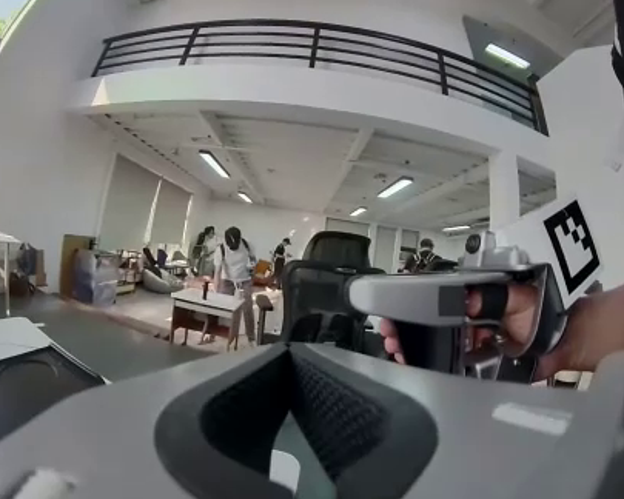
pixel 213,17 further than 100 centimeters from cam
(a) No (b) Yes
b
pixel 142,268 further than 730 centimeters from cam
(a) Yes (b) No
b
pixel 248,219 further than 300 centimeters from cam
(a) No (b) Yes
b
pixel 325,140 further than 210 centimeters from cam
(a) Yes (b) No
a
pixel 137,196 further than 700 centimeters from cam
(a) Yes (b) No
b
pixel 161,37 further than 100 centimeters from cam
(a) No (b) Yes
b
